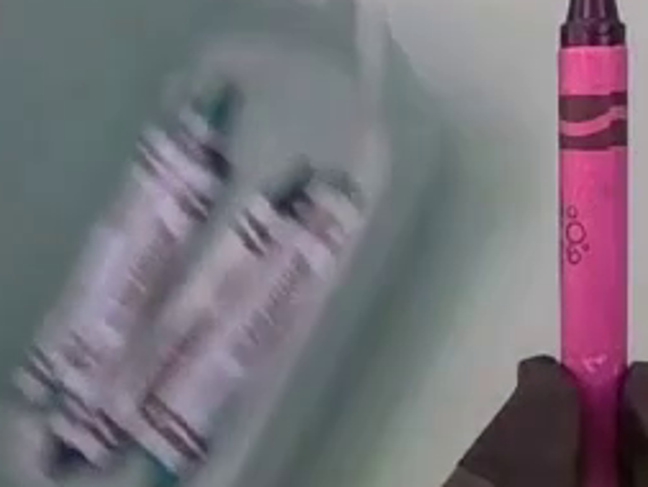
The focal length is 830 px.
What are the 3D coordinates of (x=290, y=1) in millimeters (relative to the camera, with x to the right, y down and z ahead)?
(-7, -57, 205)

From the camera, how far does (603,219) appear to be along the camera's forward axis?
0.09m

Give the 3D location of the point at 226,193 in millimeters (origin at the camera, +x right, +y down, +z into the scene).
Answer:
(-22, -12, 215)

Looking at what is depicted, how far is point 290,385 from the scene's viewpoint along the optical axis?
152 millimetres

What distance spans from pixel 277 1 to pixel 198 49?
28 millimetres

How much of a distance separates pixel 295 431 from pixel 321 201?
0.06m

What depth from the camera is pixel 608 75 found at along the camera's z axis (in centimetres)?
8.7

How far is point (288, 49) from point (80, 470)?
114 mm

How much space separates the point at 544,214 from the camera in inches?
7.10

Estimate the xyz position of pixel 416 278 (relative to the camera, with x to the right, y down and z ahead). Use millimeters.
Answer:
(21, 8, 190)

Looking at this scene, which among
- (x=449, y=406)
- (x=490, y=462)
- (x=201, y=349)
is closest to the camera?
(x=490, y=462)

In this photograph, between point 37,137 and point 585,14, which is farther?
point 37,137

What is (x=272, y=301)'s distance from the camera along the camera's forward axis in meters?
0.20

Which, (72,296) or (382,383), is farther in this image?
(72,296)

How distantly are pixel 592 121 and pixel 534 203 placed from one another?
96mm

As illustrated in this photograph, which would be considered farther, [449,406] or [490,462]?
[449,406]

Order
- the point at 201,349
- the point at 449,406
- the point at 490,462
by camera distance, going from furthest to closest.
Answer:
the point at 201,349 → the point at 449,406 → the point at 490,462

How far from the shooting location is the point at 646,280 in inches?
6.45

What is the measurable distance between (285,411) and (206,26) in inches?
4.39

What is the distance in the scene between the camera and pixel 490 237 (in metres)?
0.18

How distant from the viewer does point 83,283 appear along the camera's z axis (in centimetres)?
22.6

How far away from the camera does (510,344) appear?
176 millimetres
